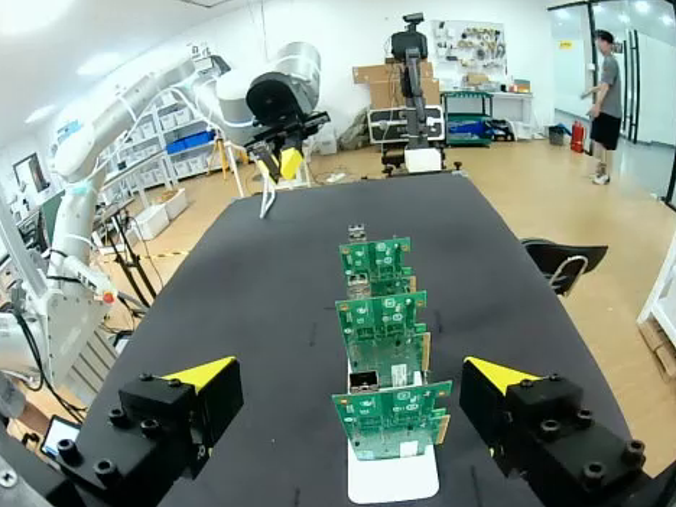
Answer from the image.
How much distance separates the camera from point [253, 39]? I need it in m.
The camera is 3.191 meters from point [253, 39].
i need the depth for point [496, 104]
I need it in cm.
Looks like 345.8 centimeters.
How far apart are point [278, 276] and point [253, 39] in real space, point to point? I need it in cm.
About 405.0 centimeters, straight-line.
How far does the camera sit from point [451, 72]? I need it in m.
About 3.289 meters from the camera.
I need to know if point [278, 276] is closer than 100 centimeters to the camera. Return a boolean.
True
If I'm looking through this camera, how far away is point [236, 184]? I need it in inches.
Roughly 142.4 inches from the viewpoint.
